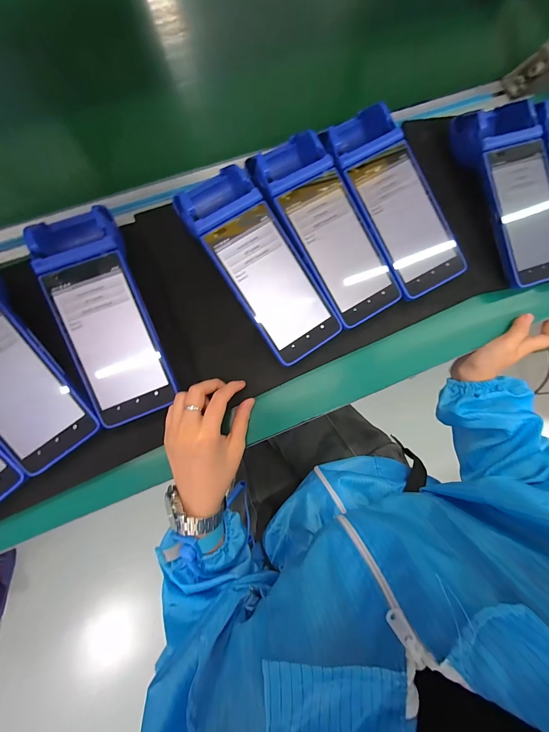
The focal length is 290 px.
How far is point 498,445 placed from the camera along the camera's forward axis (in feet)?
1.171

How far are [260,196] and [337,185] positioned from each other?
0.087 m

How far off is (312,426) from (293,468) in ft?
0.259

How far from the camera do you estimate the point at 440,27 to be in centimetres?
62.5

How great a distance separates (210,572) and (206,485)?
10.5 centimetres

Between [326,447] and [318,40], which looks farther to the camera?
[318,40]

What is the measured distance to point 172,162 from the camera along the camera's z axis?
0.966 meters

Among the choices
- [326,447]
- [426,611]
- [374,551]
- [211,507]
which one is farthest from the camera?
[326,447]

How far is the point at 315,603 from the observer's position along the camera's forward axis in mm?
239

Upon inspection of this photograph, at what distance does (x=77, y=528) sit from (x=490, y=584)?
2.356 metres

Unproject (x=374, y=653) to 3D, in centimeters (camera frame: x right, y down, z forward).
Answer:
(6.4, 18.4, 18.7)

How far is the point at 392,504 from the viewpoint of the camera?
327mm

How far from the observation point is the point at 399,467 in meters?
0.478

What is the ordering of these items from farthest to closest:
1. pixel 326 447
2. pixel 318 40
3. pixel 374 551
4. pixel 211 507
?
pixel 318 40
pixel 326 447
pixel 211 507
pixel 374 551

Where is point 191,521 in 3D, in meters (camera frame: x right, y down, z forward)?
(-0.082, 0.153, 0.287)

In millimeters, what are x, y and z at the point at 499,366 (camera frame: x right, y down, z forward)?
(280, 1, 363)

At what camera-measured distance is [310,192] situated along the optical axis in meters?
0.319

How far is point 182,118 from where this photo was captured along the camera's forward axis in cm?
88.3

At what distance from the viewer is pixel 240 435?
306 mm

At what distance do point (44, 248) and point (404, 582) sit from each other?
16.95 inches

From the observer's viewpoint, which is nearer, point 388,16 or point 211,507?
point 211,507

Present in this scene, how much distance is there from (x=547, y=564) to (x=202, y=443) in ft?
0.885

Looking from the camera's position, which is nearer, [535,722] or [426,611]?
[535,722]
